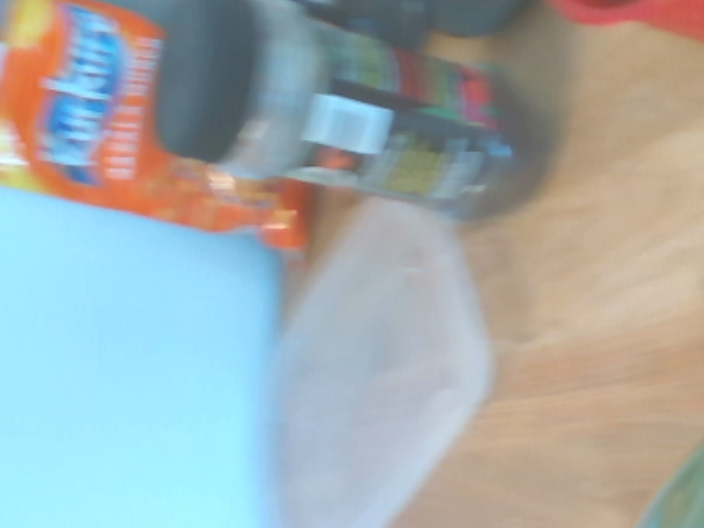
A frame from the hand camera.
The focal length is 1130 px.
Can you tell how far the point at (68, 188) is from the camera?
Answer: 26.1 in
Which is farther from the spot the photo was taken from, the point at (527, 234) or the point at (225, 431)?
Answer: the point at (225, 431)
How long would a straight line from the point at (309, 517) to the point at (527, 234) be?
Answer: 8.6 in
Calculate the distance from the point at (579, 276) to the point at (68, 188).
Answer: 13.2 in
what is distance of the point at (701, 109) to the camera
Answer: 16.0 in
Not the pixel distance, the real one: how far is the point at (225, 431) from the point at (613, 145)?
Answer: 12.7 in
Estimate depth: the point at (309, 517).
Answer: 24.0 in
